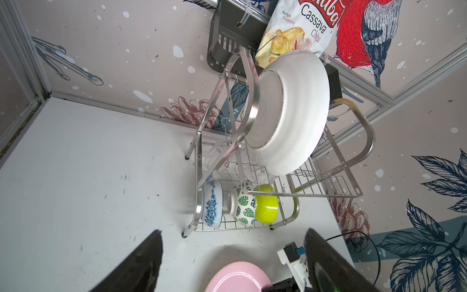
For alignment with the gripper, which side of the frame should the blue-floral small bowl at (213, 200) be shifted toward?
A) right
B) left
A
So in this frame, is the lime-green small bowl at (266, 202) off to the right or the left of the gripper?
A) left
B) right
B
